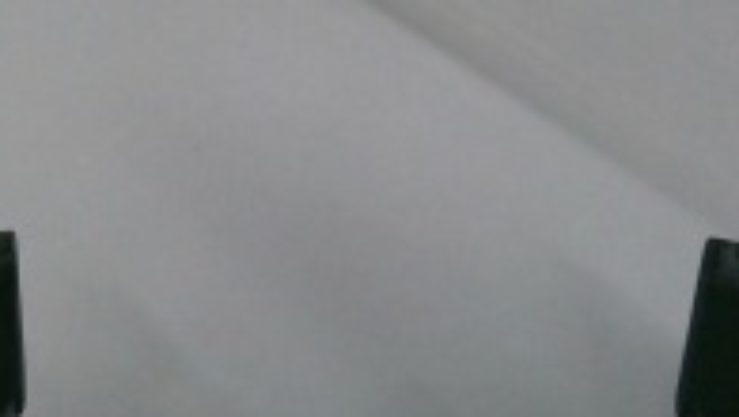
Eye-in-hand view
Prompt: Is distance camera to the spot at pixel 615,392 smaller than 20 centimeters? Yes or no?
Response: Yes

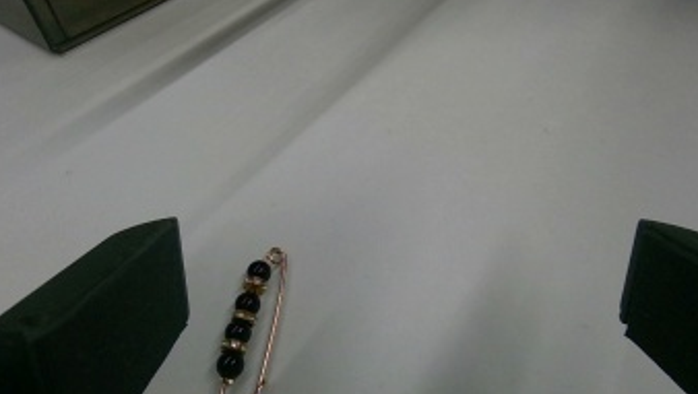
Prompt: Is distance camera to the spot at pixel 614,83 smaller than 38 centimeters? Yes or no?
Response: Yes

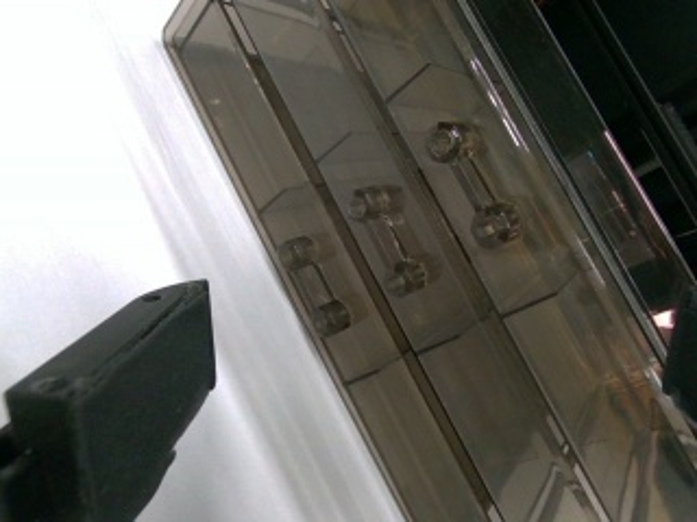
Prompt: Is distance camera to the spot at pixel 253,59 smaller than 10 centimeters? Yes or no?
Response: No

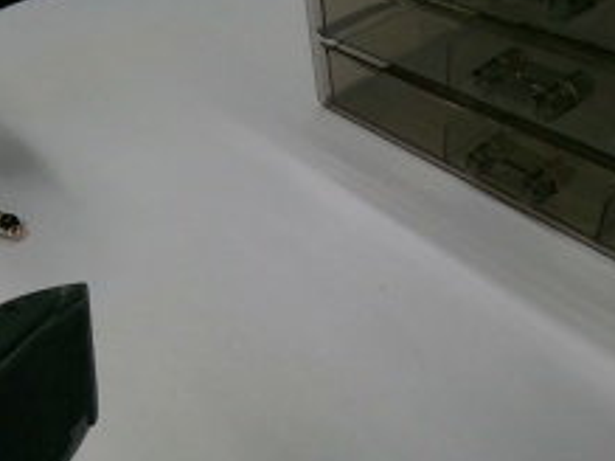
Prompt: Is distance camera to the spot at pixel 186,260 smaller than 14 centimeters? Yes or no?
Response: No

